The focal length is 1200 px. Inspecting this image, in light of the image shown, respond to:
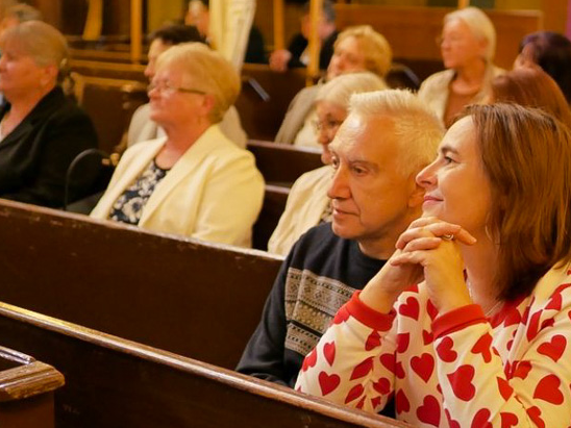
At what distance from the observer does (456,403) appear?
167 cm

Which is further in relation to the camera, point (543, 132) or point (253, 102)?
point (253, 102)

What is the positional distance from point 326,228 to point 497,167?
1.99 feet

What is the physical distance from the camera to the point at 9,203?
3.54 m

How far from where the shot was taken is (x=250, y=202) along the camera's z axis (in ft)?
11.7

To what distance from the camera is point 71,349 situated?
2190 millimetres

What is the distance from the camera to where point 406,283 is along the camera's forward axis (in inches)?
70.8

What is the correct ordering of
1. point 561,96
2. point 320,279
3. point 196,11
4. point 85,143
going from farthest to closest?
point 196,11 > point 85,143 > point 561,96 > point 320,279

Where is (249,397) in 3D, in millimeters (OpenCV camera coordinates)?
(-56, 286, 1883)

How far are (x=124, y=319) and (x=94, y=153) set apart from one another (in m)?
1.18

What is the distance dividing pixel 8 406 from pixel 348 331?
1.73ft

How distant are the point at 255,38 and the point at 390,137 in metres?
6.40

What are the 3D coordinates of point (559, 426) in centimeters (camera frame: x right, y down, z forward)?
(38, 30, 168)

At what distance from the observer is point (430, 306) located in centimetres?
191

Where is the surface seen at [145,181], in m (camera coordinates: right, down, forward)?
(-0.43, -0.10, 3.75)

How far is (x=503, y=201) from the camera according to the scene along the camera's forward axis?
181cm

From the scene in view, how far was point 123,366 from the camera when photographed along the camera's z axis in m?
2.10

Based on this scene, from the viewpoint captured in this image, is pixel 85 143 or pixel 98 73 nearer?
pixel 85 143

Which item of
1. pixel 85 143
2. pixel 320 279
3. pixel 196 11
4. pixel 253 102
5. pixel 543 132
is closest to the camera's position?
pixel 543 132

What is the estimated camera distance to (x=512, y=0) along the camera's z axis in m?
10.1

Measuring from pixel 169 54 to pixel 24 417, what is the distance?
2103 mm

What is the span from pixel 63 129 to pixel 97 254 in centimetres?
114

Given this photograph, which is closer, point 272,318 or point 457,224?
point 457,224
